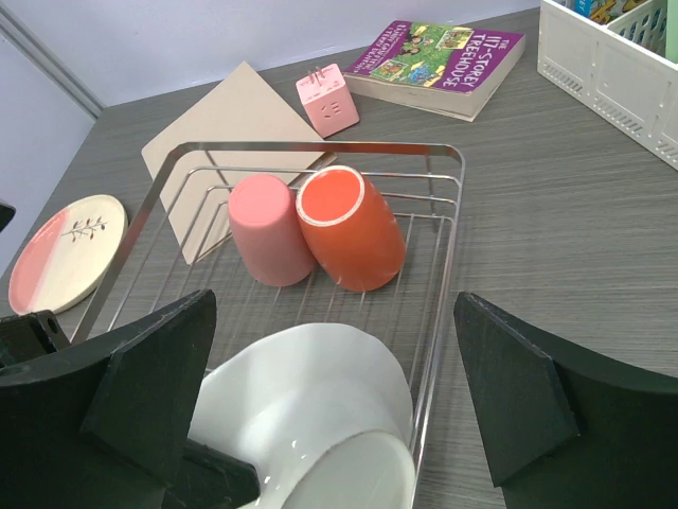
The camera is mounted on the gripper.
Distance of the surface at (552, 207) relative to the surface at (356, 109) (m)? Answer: approx 0.270 meters
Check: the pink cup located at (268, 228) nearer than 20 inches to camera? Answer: yes
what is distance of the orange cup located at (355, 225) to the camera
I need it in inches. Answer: Around 12.6 inches.
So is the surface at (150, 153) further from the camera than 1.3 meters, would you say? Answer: no
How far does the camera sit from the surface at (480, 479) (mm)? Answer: It's 306 millimeters away.
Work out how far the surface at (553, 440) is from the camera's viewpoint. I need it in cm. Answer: I'd estimate 8.1 centimeters.
